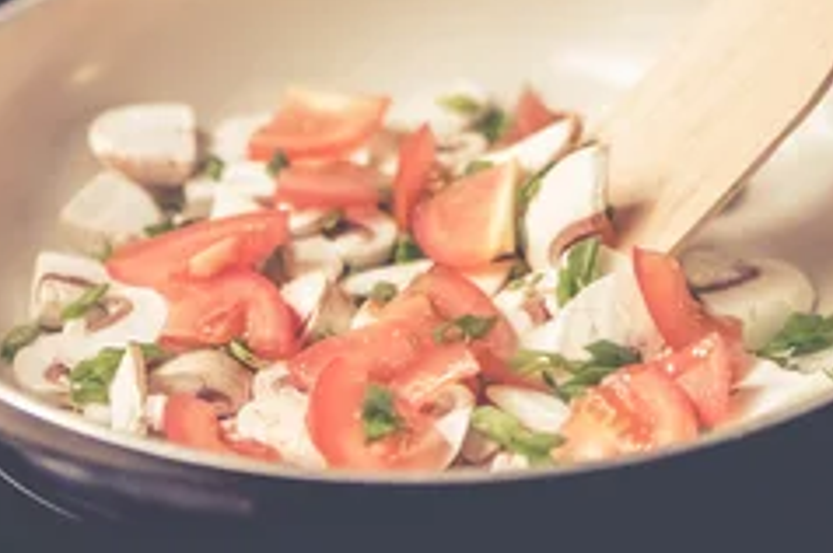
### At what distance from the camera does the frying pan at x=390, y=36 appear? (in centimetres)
Roughly 93.9 centimetres from the viewpoint.

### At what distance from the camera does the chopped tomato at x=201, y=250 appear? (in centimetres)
Roughly 82.5 centimetres from the viewpoint.

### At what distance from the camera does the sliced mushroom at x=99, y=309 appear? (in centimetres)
Roughly 81.7 centimetres from the viewpoint.

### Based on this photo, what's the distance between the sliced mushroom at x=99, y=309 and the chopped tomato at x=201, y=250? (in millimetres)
It's about 27 millimetres.

